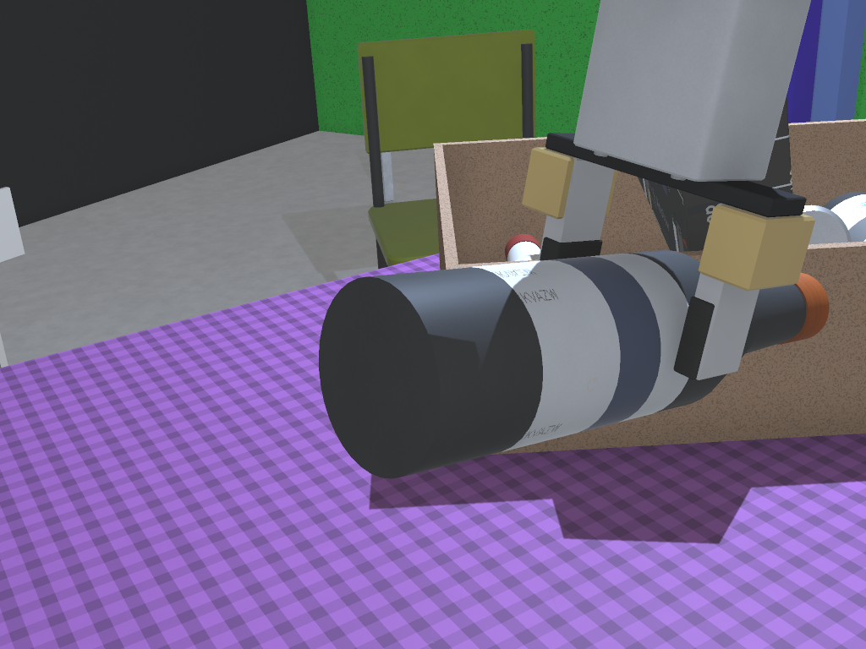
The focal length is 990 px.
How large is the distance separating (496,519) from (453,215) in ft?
1.195

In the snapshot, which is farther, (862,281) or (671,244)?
(671,244)

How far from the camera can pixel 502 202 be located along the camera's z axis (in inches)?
32.92

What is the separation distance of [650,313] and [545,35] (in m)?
4.303

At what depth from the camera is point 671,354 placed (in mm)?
333

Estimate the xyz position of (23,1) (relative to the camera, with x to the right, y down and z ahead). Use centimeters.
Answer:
(-159.1, -125.6, 384.7)

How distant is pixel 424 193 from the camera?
4.170 m

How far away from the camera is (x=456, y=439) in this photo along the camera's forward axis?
0.921 ft

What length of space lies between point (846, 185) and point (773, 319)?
0.501 m

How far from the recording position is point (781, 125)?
542mm

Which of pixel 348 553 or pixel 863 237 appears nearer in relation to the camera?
pixel 348 553

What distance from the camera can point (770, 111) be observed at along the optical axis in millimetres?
324

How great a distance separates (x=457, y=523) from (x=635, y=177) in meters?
0.408

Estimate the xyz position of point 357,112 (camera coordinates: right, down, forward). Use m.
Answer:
(-0.397, -1.110, 5.192)

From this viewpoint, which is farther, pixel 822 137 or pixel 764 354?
pixel 822 137

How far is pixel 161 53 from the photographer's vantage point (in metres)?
4.431

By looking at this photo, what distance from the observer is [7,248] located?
202.8 cm
